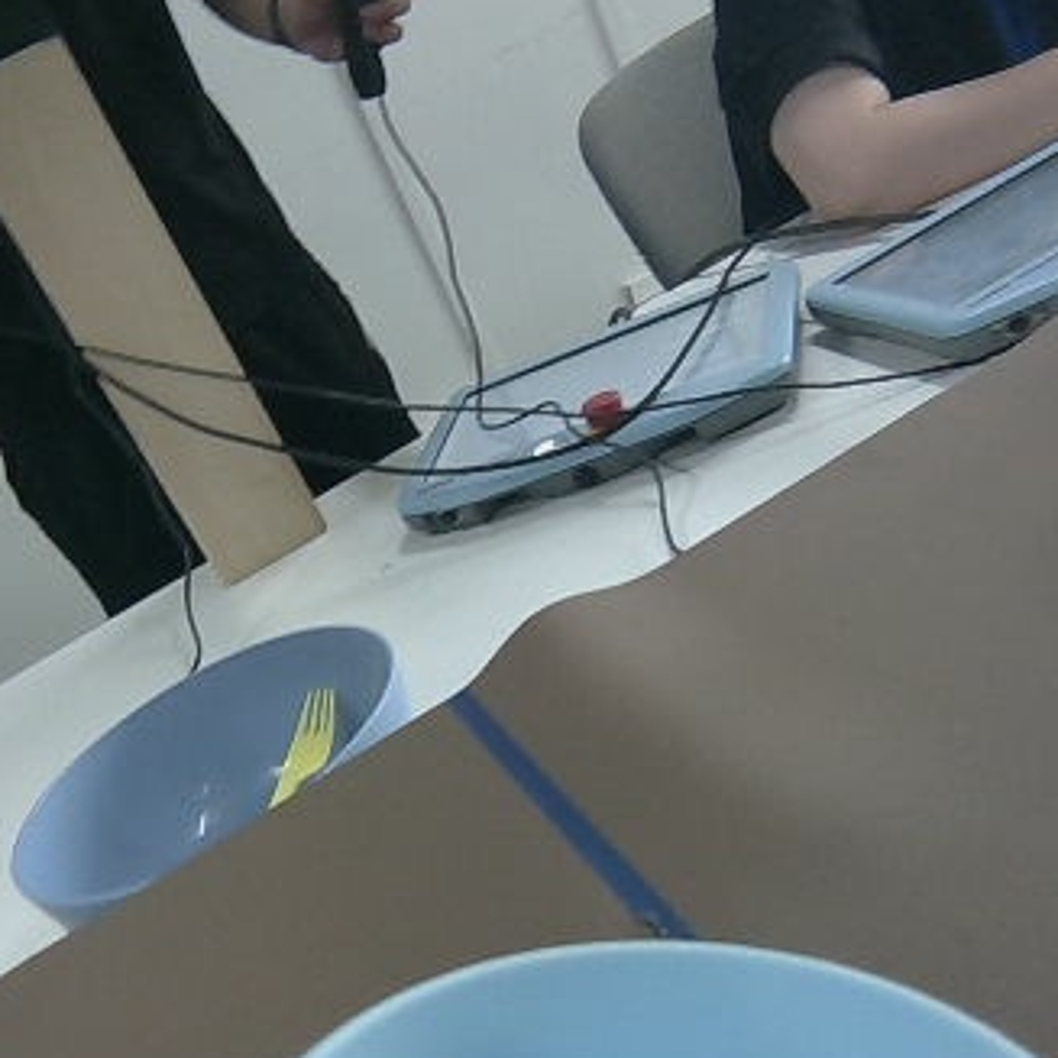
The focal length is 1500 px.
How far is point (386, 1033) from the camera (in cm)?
18.3
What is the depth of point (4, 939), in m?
0.845
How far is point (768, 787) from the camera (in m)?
0.467
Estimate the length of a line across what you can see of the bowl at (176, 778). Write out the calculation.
Real span ≈ 19.8 cm
Opposite edges: (14, 878), (385, 643)
Apparent span = √((385 - 14)² + (878 - 643)²) = 439 px
